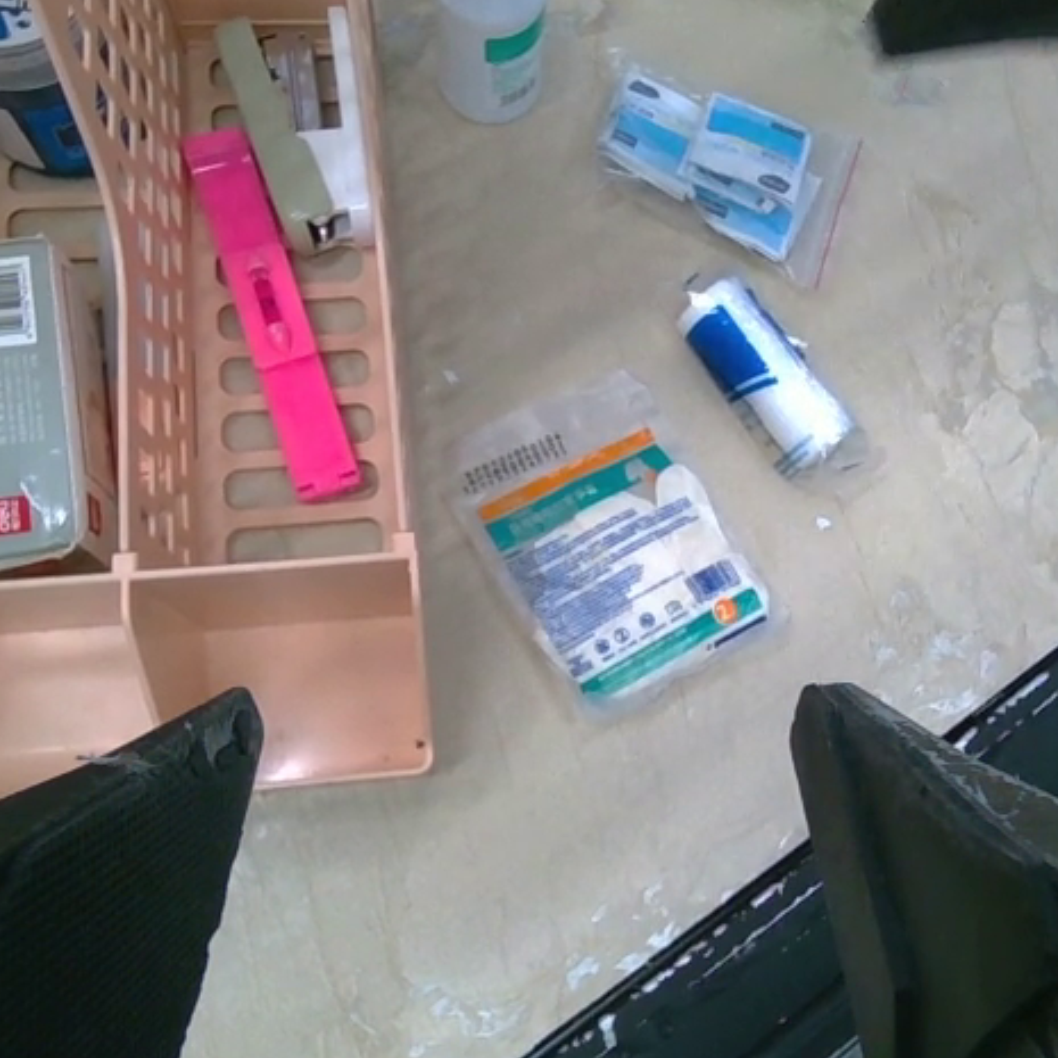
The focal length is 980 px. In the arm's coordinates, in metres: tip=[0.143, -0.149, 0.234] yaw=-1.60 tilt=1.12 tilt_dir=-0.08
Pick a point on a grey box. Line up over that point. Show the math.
Grey box: pixel (30, 378)
Spot straight below the gripper: (505, 782)
Error right in the image ≈ -0.161 m
Error up in the image ≈ 0.122 m
Image right, in the arm's axes = (cos(yaw), sin(yaw)) = (cos(-1.60), sin(-1.60)) = (-0.029, -1.000)
Image up, in the arm's axes = (-sin(yaw), cos(yaw)) = (1.000, -0.029)
Move = error right × image right + error up × image up = -0.161 × (-0.029, -1.000) + 0.122 × (1.000, -0.029) = (0.127, 0.157) m
Goal = tip + move = (0.143, -0.149) + (0.127, 0.157) = (0.270, 0.008) m
Length of the move = √(0.127² + 0.157²) = 0.202 m
Lined up before moving (within 0.02 m)? 0.202 ≥ 0.02, so no
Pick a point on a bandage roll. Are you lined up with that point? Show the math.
Bandage roll: pixel (747, 351)
Spot straight below the gripper: (505, 782)
Error right in the image ≈ 0.089 m
Error up in the image ≈ 0.167 m
Image right, in the arm's axes = (cos(yaw), sin(yaw)) = (cos(-1.60), sin(-1.60)) = (-0.029, -1.000)
Image up, in the arm's axes = (-sin(yaw), cos(yaw)) = (1.000, -0.029)
Move = error right × image right + error up × image up = 0.089 × (-0.029, -1.000) + 0.167 × (1.000, -0.029) = (0.164, -0.094) m
Goal = tip + move = (0.143, -0.149) + (0.164, -0.094) = (0.307, -0.243) m
Length of the move = √(0.164² + (-0.094)²) = 0.189 m
Lined up (within 0.02 m)? 0.189 ≥ 0.02, so no
